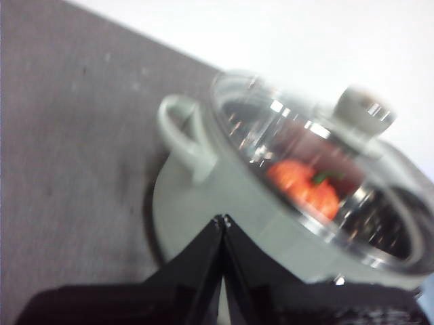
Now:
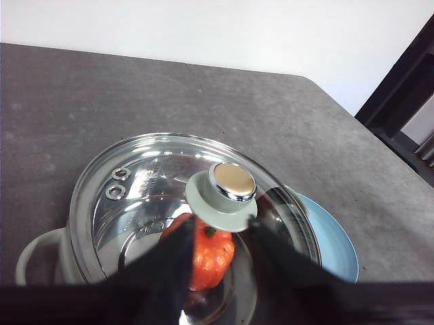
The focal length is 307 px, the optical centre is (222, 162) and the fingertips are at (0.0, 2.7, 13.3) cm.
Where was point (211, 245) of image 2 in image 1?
[313, 192]
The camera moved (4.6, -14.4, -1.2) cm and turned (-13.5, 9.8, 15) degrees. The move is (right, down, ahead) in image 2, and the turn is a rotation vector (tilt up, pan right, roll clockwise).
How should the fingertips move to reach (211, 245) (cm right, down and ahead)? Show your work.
In image 1: (313, 192)
Lens distortion: small
Without the rotation = (313, 192) rotated by (13.5, -9.8, -15) degrees = (254, 103)
Shift in y = 103 − 245 = -142 px
Pixels from centre = 103 − 162 = -59 px
Depth = (focal length × move down − pixels from centre × move ahead) ÷ shift = (307 × (-14.4) − (-59) × (-1.2)) ÷ (-142) = (-4420.8 − 70.8) ÷ (-142) = -4491.6 ÷ (-142) = 31.6 cm
Right of the camera = (x − centre x) × depth ÷ focal length = (211 − 222) × 31.6 ÷ 307 = -1.1 cm
Down from the camera = (y − centre y) × depth ÷ focal length = (245 − 162) × 31.6 ÷ 307 = 8.5 cm
From the fingertips = (right, down, depth) − fingertips = (-1.1, 8.5, 31.6) − (0.0, 2.7, 13.3) = (-1.1, 5.8, 18.3) cm
Between the fingers? no
